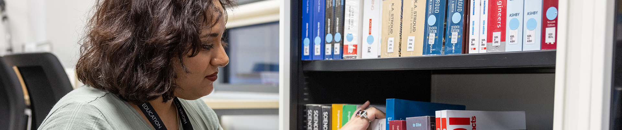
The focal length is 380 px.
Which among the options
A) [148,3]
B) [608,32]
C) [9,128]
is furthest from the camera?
[9,128]

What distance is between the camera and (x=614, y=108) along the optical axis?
47 cm

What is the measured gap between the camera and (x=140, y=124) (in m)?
0.77

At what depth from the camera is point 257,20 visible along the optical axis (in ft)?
7.64

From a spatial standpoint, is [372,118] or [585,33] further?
[372,118]

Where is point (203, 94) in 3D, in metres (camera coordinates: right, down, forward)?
(-0.23, 0.06, 0.81)

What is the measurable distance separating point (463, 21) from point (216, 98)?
1.87 m

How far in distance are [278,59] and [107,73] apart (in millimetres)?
1629

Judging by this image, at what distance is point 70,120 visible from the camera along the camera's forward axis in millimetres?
667

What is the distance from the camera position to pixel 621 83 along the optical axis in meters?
0.47

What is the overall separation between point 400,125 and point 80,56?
708 millimetres

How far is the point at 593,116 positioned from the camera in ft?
1.56

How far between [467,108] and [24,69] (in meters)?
1.58

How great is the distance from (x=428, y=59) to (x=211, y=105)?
1200 mm

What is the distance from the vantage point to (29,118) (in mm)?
2799

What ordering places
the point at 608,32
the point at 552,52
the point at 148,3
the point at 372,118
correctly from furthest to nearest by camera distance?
the point at 372,118
the point at 148,3
the point at 552,52
the point at 608,32

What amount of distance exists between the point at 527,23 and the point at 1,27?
421cm

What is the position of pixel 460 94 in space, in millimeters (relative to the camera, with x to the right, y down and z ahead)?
(445, 88, 1122)

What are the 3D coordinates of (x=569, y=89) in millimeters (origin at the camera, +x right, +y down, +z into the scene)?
(344, 33, 503)

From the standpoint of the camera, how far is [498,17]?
641 millimetres

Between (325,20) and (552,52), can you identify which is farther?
(325,20)

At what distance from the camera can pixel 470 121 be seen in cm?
75

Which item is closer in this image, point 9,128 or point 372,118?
point 372,118
